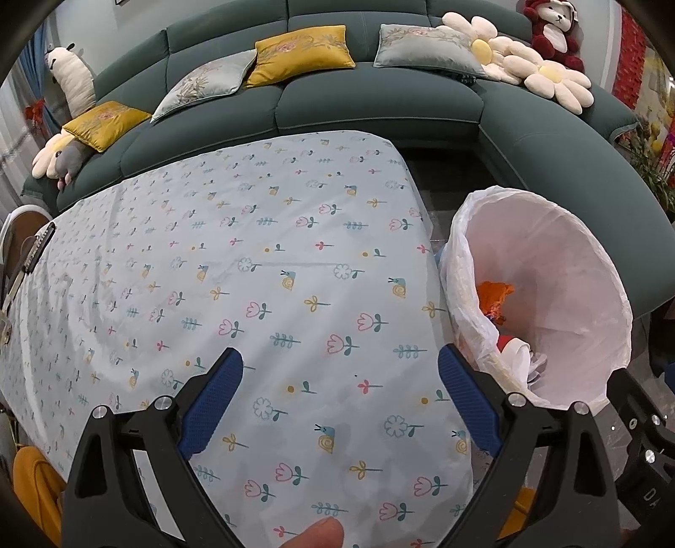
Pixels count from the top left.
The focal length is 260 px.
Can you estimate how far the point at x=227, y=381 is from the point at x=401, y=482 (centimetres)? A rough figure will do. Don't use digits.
fourteen centimetres

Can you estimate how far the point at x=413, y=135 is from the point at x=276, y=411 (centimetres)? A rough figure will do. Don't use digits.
eighty-seven centimetres

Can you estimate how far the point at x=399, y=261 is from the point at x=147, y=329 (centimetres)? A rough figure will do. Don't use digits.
twenty-six centimetres

